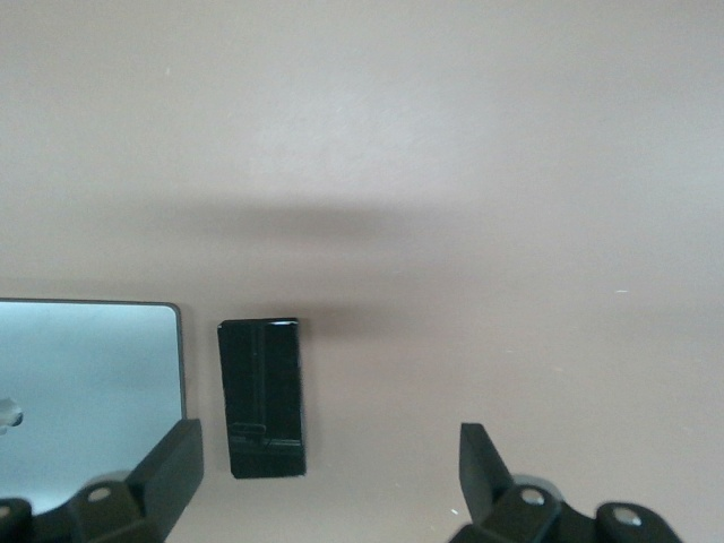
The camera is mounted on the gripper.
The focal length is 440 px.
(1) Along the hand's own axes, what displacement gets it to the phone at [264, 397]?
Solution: Move 3.2 inches to the left, 3.3 inches down and 9.4 inches forward.
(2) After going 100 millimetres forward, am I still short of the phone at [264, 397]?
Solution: yep
